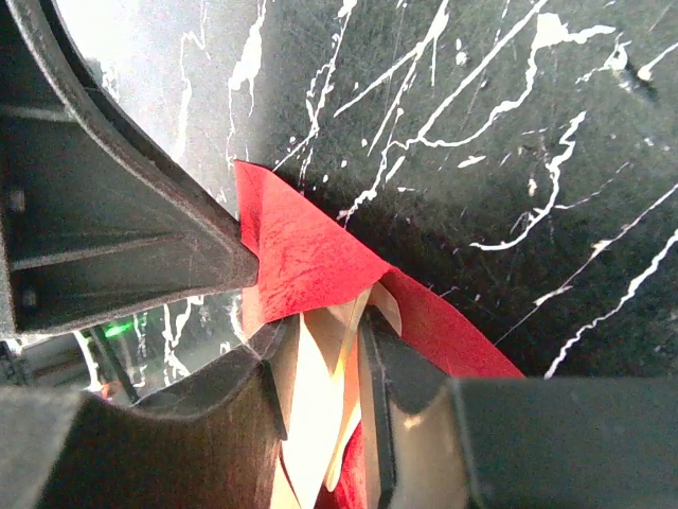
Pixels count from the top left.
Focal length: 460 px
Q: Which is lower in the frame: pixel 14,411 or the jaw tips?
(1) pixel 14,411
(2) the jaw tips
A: 1
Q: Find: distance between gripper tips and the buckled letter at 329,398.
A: 1.0 in
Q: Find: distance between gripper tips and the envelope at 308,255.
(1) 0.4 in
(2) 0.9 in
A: 2
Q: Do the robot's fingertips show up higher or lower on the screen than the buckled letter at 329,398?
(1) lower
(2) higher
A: 2
